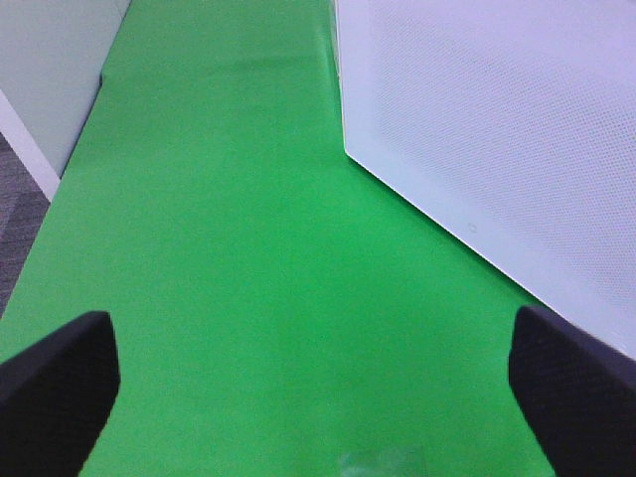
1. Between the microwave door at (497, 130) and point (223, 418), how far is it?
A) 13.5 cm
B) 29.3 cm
B)
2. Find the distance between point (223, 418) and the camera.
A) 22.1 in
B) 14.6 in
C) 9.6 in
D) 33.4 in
B)
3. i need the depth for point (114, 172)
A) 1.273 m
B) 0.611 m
B)
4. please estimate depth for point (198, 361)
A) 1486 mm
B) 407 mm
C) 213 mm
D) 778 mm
B)
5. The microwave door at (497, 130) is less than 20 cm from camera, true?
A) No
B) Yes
A)
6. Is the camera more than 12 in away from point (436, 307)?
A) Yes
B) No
A)
